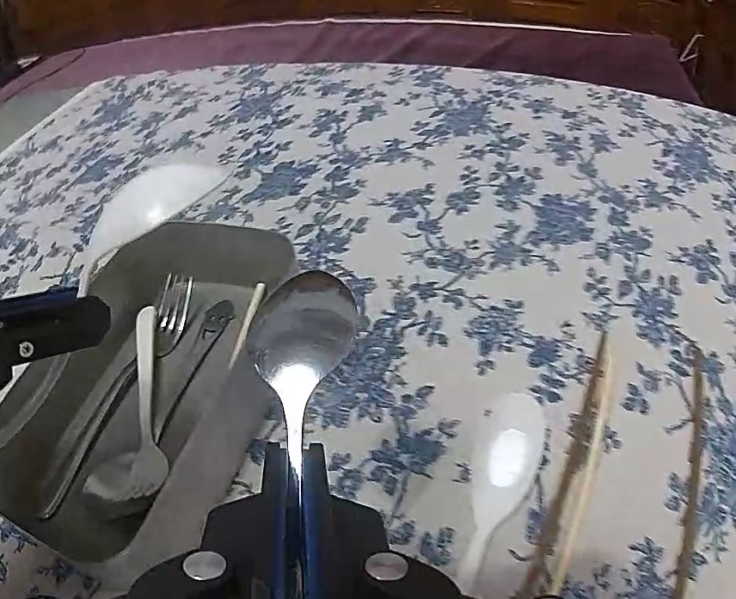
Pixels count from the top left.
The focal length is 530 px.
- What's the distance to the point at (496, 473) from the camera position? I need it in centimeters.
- 23.3 centimeters.
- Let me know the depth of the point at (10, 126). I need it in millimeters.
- 684 millimeters.
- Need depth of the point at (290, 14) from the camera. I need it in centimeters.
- 119.8 centimeters.
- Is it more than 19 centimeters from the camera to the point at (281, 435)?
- Yes.
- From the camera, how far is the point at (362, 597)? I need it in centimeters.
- 7.4 centimeters.
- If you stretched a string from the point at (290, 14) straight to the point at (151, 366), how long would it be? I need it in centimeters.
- 118.5 centimeters.
